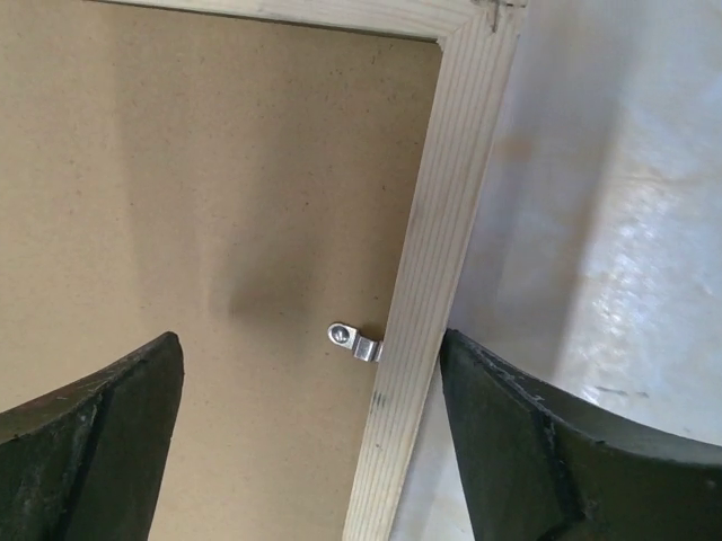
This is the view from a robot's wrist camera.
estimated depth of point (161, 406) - 12 cm
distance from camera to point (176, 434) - 20 cm
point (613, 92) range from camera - 12 cm
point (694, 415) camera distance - 14 cm
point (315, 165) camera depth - 15 cm
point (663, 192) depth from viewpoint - 12 cm
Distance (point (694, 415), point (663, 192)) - 6 cm
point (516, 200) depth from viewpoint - 13 cm
